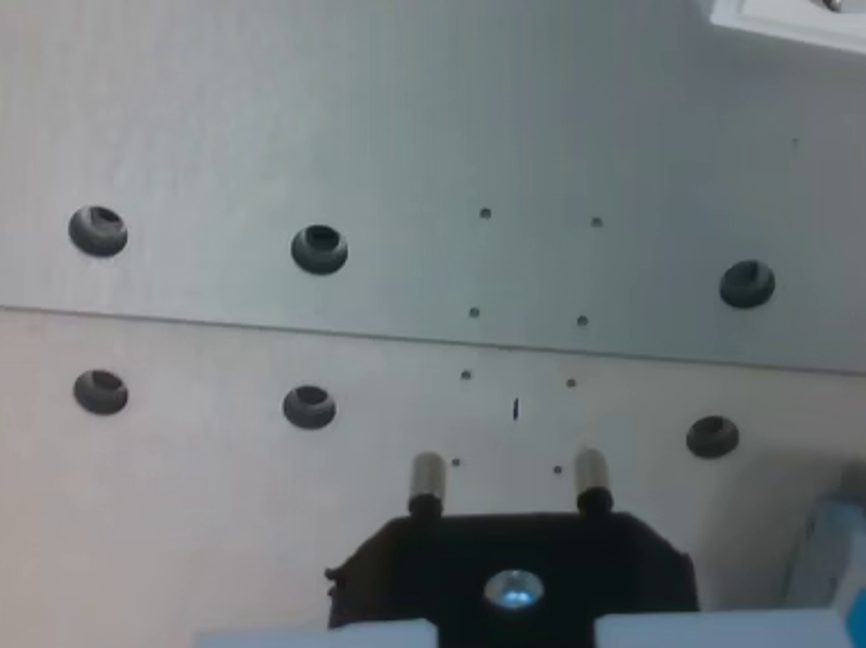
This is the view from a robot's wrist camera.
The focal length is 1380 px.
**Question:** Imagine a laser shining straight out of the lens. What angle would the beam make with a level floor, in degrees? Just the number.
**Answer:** 61

